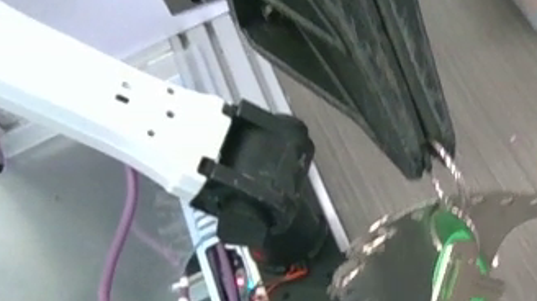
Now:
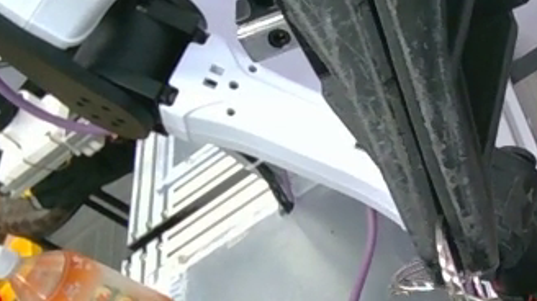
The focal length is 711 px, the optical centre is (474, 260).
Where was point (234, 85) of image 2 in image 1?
out of view
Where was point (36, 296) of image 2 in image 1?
out of view
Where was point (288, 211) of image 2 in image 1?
out of view
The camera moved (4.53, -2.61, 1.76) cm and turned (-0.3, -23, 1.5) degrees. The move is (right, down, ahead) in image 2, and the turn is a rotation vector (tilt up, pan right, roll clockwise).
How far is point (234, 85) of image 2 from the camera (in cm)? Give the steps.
Match in image 1: out of view, so can't triangulate
Estimated depth ≈ 46.3 cm
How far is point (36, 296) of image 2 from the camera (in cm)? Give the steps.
Match in image 1: out of view, so can't triangulate
Estimated depth ≈ 70.3 cm
